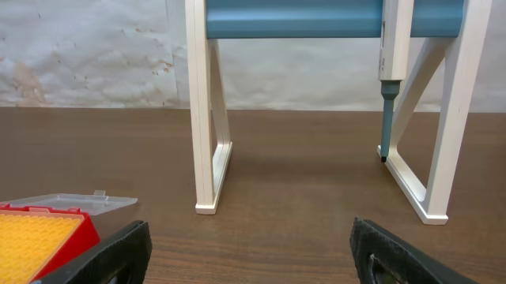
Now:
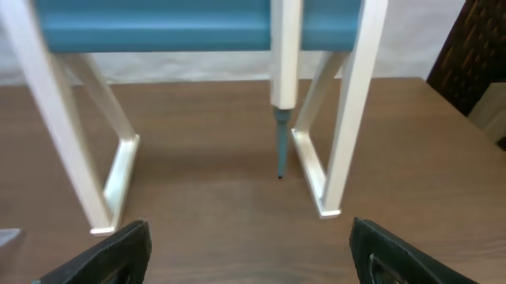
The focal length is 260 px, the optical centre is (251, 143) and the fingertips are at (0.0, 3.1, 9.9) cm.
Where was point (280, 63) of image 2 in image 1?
[394, 38]
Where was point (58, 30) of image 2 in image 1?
[218, 21]
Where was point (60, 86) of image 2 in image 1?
[207, 71]
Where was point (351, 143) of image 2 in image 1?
[459, 139]
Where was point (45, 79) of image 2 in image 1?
[201, 61]
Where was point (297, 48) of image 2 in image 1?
[410, 27]
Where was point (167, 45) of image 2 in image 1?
[297, 31]
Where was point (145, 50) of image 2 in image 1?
[278, 36]
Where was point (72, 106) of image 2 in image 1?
[209, 91]
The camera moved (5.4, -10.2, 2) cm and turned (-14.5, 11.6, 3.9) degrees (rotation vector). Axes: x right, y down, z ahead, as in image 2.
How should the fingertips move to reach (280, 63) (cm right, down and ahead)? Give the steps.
Same point in image 1: (394, 38)
Lens distortion: small
Without the rotation = (394, 38) rotated by (14.5, -11.6, -3.9) degrees = (337, -44)
Shift in y = -44 - 63 = -107 px
Pixels from centre = -44 - 143 = -187 px
Depth = (focal length * move down - pixels from centre * move ahead) / shift = (260 * (-10.2) - (-187) * 2) / (-107) = (-2652 - (-374)) / (-107) = -2278 / (-107) = 21.3 cm
Right of the camera = (x - centre x) * depth / focal length = (280 - 251) * 21.3 / 260 = 2.4 cm
Down from the camera = (y - centre y) * depth / focal length = (63 - 143) * 21.3 / 260 = -6.6 cm
From the fingertips = (right, down, depth) - fingertips = (2.4, -6.6, 21.3) - (0.0, 3.1, 9.9) = (2.4, -9.7, 11.4) cm
Between the fingers? no
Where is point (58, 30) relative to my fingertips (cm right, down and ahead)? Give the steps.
Same point in image 1: (218, 21)
Lens distortion: small
Without the rotation = (218, 21) rotated by (14.5, -11.6, -3.9) degrees = (138, -78)
Shift in y = -78 - 30 = -108 px
Pixels from centre = -78 - 143 = -221 px
Depth = (focal length * move down - pixels from centre * move ahead) / shift = (260 * (-10.2) - (-221) * 2) / (-108) = (-2652 - (-442)) / (-108) = -2210 / (-108) = 20.5 cm
Right of the camera ≈ -15.3 cm
Down from the camera ≈ -9.1 cm
From the fingertips = (right, down, depth) - fingertips = (-15.3, -9.1, 20.5) - (0.0, 3.1, 9.9) = (-15.3, -12.2, 10.6) cm
Between the fingers? no
